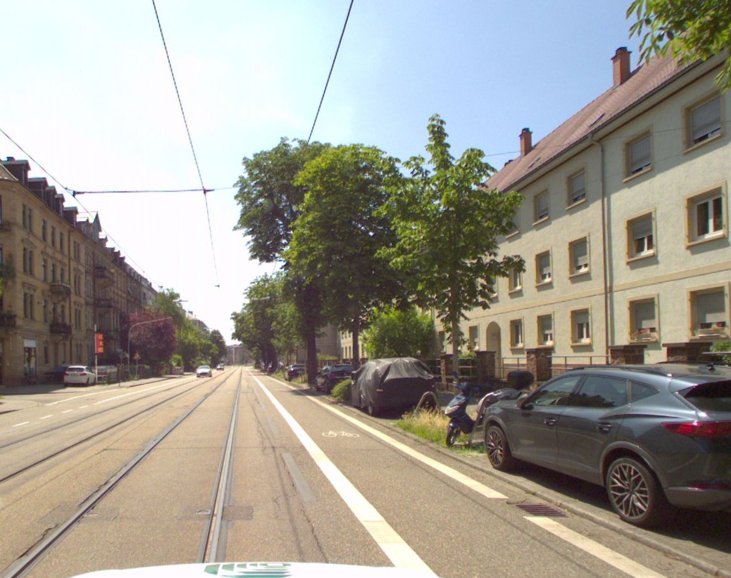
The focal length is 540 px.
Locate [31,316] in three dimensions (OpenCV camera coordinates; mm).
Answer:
(-27393, 1911, 39239)

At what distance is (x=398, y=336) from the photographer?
41.9m

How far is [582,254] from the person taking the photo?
26.5 metres

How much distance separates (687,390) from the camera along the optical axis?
5.76 metres

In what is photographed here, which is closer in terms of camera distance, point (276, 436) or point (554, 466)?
point (554, 466)

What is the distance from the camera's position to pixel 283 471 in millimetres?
7367

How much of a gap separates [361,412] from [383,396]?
7.74ft

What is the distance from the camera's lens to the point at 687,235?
20.8 m

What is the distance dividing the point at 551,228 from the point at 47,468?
84.5 ft

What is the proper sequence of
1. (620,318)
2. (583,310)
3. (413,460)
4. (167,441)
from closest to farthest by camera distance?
(413,460) < (167,441) < (620,318) < (583,310)

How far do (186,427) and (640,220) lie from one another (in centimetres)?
1860

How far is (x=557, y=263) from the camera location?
27951 mm

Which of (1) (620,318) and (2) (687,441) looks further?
(1) (620,318)

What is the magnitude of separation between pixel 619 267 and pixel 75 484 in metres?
22.3

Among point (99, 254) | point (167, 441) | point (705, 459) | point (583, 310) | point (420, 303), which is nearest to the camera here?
point (705, 459)

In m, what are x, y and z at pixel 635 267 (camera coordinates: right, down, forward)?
(9.51, -0.57, 23.08)

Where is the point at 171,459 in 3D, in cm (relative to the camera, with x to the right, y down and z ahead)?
(-311, 268, 792)

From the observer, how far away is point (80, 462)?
7.49 m

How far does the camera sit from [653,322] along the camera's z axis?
73.2ft

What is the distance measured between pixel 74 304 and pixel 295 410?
42.4m

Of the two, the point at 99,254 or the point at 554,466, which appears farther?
the point at 99,254

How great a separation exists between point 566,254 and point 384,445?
1926cm

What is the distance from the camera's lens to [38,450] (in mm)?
8515
